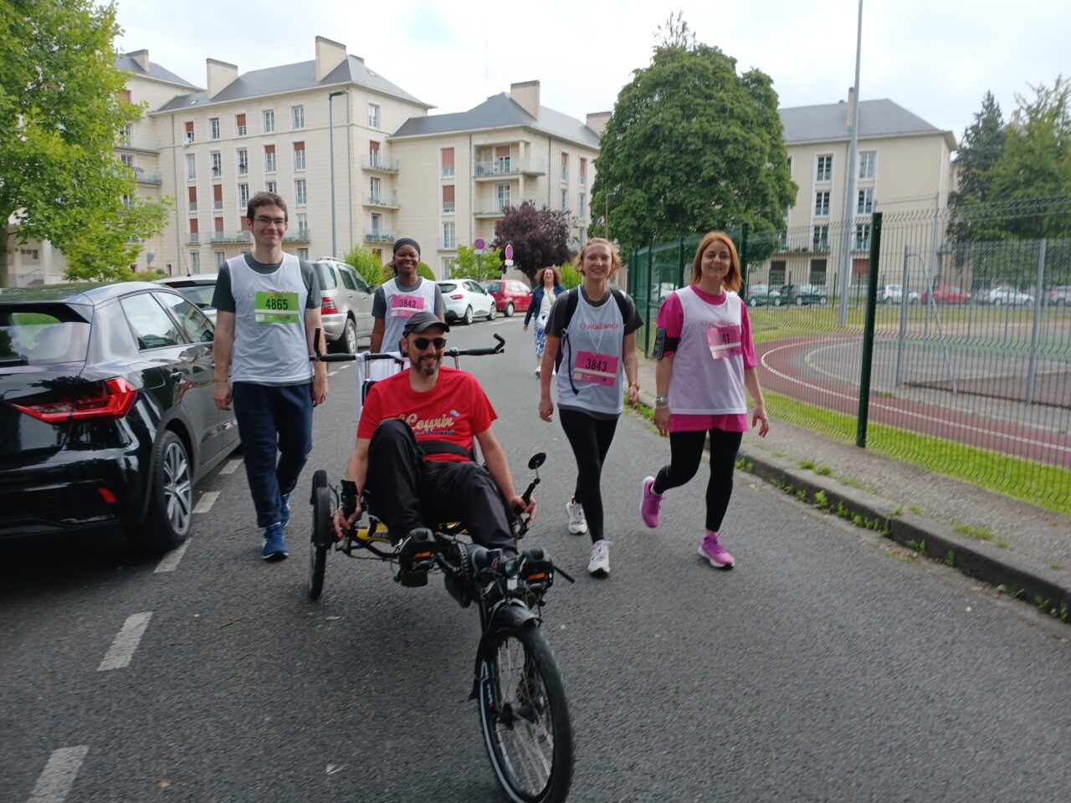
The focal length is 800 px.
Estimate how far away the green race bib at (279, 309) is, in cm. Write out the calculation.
Opposite edges: (254, 307), (299, 307)
Actual size ≈ 22.5 cm
Size in pixels = 299 − 254 = 45 px
Distance = focal length × actual size ÷ size in pixels = 800 × 22.5 ÷ 45 = 400.0 cm
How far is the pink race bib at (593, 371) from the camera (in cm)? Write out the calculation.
Opposite edges: (574, 364), (618, 370)
Actual size ≈ 21.9 cm
Size in pixels = √((618 − 574)² + (370 − 364)²) = 44 px
Distance = focal length × actual size ÷ size in pixels = 800 × 21.9 ÷ 44 = 398.2 cm
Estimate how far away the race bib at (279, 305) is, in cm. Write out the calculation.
Opposite edges: (254, 307), (299, 307)
Actual size ≈ 22.5 cm
Size in pixels = 299 − 254 = 45 px
Distance = focal length × actual size ÷ size in pixels = 800 × 22.5 ÷ 45 = 400.0 cm
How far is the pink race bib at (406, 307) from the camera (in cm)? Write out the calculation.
Opposite edges: (390, 306), (427, 307)
Actual size ≈ 24.4 cm
Size in pixels = √((427 − 390)² + (307 − 306)²) = 37 px
Distance = focal length × actual size ÷ size in pixels = 800 × 24.4 ÷ 37 = 527.6 cm
